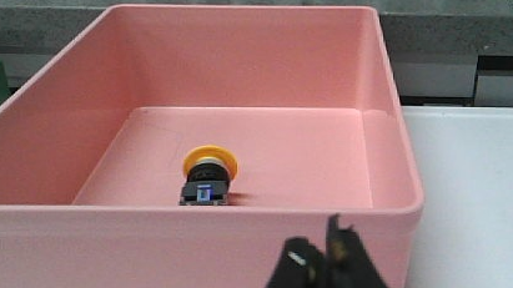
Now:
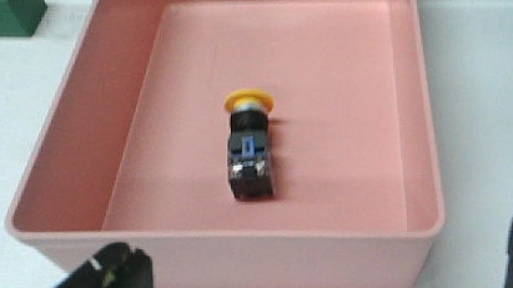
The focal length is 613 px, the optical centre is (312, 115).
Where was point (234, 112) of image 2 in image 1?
[192, 167]
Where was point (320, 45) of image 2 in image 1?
[290, 137]
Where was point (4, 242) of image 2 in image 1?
out of view
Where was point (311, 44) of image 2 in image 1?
[281, 135]
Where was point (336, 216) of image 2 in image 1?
hidden
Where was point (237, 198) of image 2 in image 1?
hidden
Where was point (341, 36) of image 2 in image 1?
[312, 131]
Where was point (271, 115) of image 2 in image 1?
[233, 185]
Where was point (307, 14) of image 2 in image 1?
[279, 114]
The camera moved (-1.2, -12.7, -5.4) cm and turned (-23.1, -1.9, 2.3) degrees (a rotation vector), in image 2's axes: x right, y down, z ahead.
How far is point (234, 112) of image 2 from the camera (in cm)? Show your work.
Match in image 1: (192, 167)
Lens distortion: small
Corrected for the turn = (192, 167) rotated by (23.1, 1.9, -2.3) degrees = (205, -82)
Shift in y = -82 - 112 = -194 px
Pixels from centre = -82 - 115 = -197 px
Depth = (focal length * move down - pixels from centre * move ahead) / shift = (613 * (-12.7) - (-197) * (-5.4)) / (-194) = (-7785.1 - 1063.8) / (-194) = -8848.9 / (-194) = 45.6 cm
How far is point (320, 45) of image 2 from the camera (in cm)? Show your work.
Match in image 1: (290, 137)
Lens distortion: small
Corrected for the turn = (290, 137) rotated by (23.1, 1.9, -2.3) degrees = (305, -120)
Shift in y = -120 - 45 = -165 px
Pixels from centre = -120 - 115 = -235 px
Depth = (focal length * move down - pixels from centre * move ahead) / shift = (613 * (-12.7) - (-235) * (-5.4)) / (-165) = (-7785.1 - 1269) / (-165) = -9054.1 / (-165) = 54.9 cm
